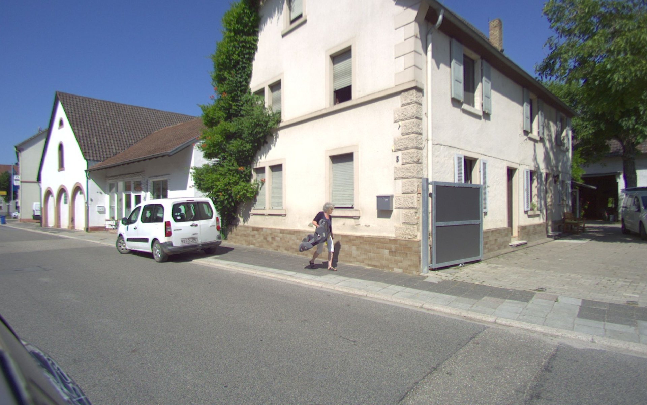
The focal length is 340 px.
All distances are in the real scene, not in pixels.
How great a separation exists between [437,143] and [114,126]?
1020 inches

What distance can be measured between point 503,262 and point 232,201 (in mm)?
8902

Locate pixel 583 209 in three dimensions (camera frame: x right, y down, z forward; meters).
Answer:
(14.24, 0.42, 18.05)

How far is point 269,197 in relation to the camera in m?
11.2

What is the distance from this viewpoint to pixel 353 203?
27.7 feet

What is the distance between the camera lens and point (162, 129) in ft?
92.6

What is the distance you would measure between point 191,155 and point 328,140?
9444 mm

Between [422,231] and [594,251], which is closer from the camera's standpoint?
[422,231]

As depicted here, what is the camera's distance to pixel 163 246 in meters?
9.18

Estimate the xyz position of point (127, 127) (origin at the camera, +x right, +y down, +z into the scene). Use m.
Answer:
(-14.85, -5.59, 26.12)

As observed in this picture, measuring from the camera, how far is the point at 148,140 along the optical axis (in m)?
23.8

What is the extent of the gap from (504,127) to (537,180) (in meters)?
3.73

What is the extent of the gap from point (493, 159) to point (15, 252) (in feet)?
52.7

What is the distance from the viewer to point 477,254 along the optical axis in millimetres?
8053

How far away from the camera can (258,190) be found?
1177cm

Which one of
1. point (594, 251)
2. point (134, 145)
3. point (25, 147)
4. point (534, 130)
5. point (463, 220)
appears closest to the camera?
point (463, 220)

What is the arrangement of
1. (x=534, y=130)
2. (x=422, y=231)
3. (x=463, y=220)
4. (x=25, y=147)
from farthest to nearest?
(x=25, y=147) > (x=534, y=130) > (x=463, y=220) > (x=422, y=231)

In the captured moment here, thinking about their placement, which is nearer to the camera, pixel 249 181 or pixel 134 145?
pixel 249 181

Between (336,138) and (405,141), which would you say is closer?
(405,141)

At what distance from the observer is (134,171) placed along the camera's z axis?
65.1 ft

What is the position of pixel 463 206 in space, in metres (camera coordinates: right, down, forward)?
(3.28, 0.11, 7.63)

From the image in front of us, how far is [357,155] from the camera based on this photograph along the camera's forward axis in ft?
27.1

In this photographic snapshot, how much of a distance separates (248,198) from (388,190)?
19.5ft
